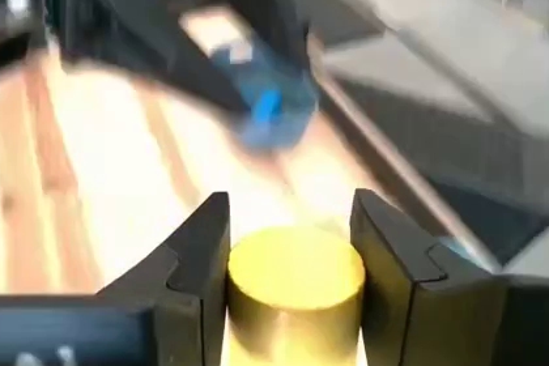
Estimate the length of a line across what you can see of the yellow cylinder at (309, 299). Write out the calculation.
Physical span ≈ 2.5 cm
Edges: (228, 298), (360, 300)
Span in the image = √((360 − 228)² + (300 − 298)²) = 132 px
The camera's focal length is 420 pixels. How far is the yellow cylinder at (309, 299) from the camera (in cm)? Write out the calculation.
Distance from the camera = focal length × physical span / span in the image = 420 × 2.5 / 132 = 8.0 cm
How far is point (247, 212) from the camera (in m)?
0.475
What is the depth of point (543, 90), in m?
2.119
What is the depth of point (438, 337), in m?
0.055
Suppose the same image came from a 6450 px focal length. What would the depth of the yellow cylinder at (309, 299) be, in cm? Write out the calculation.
Distance from the camera = focal length × physical span / span in the image = 6450 × 2.5 / 132 = 122.2 cm
